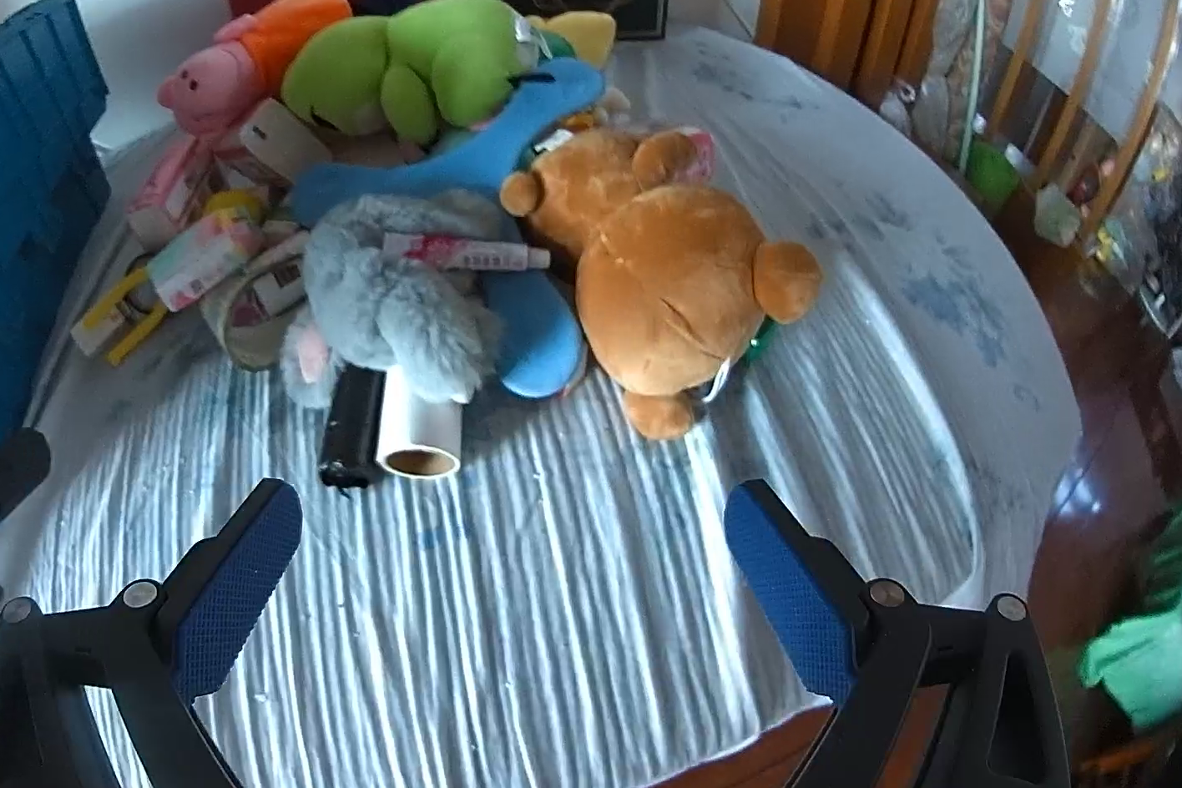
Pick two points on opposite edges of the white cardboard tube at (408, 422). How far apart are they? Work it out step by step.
Real size ≈ 4.5 cm
Edge pixels: (381, 419), (460, 429)
Size in the image = √((460 − 381)² + (429 − 419)²) = 80 px
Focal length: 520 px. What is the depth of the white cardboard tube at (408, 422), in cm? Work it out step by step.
Distance = focal length × real size / size in the image = 520 × 4.5 / 80 = 29.2 cm
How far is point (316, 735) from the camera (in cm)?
19.8
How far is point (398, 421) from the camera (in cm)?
27.6
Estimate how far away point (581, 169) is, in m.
0.301
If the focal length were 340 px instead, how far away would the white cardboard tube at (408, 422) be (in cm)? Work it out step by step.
Distance = focal length × real size / size in the image = 340 × 4.5 / 80 = 19.1 cm
